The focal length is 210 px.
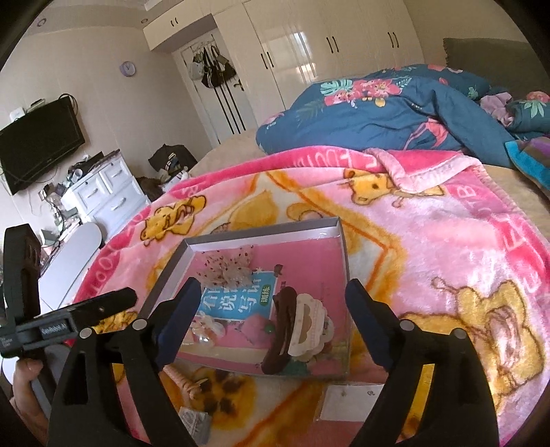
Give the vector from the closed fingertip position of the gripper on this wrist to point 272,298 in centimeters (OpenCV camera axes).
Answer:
(-0.3, 6.1, 14.6)

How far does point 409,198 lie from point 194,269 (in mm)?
423

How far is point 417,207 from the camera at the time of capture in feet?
0.99

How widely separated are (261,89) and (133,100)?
5.053 ft

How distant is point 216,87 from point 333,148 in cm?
308.5

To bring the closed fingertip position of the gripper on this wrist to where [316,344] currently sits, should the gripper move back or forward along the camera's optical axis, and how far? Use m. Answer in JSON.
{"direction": "forward", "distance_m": 0.056}

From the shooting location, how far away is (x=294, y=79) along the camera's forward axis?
2.06 metres

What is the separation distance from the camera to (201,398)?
6.93 inches

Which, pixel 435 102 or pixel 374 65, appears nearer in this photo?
pixel 435 102

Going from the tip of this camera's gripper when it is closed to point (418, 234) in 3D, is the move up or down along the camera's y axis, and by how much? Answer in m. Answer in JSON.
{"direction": "up", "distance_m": 0.024}

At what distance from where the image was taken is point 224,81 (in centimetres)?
253.8

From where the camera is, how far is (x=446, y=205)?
279 mm

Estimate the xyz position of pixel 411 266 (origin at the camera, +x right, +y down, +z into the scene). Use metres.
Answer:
(0.184, 0.054, 0.234)

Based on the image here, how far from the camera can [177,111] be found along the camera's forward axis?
2.46m

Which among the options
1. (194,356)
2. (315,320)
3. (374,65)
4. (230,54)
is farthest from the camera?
(230,54)

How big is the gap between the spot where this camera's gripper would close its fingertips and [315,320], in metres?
0.11

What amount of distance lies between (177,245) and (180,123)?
9.091ft

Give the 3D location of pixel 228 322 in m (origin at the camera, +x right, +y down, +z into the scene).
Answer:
(-0.062, 0.132, 0.264)

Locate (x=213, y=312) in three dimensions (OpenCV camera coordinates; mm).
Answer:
(-87, 126, 284)

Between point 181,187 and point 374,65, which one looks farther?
point 374,65

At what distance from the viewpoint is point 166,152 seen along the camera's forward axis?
1975mm

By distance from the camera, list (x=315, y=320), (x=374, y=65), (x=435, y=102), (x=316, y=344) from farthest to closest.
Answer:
(x=374, y=65) → (x=435, y=102) → (x=315, y=320) → (x=316, y=344)

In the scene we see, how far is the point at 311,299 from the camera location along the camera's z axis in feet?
0.75

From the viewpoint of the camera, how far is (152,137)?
2004mm

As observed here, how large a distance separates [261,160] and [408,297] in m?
0.54

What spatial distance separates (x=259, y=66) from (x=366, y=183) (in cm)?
245.5

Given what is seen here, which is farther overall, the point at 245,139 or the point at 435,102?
the point at 245,139
